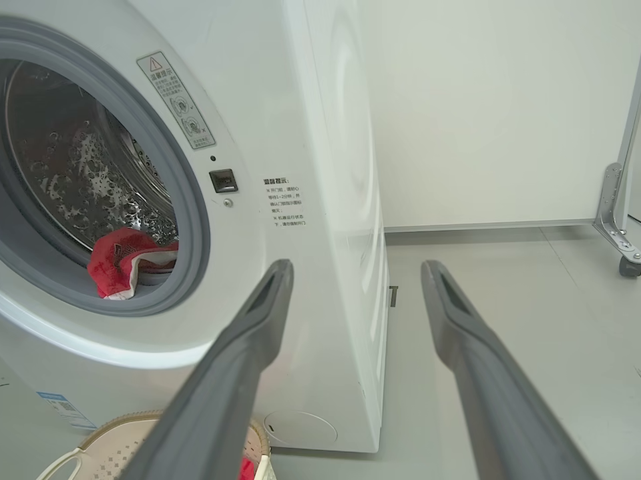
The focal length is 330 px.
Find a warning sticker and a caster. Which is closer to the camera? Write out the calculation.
Warning sticker: pixel (283, 194), depth ≈ 25.2 cm
Caster: pixel (630, 269), depth ≈ 67.9 cm
Depths: 25.2 < 67.9
Answer: warning sticker
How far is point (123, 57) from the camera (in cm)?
22.7
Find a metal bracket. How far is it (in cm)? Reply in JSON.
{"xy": [603, 222], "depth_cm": 78.6}
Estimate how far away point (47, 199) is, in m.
0.40
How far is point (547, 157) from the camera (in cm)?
74.2
